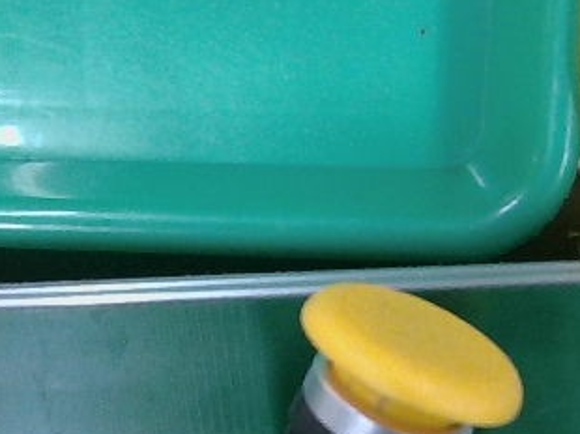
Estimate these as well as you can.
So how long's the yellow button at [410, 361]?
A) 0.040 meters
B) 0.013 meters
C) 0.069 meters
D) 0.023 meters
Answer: A)
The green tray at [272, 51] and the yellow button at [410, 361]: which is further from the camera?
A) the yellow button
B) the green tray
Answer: B)
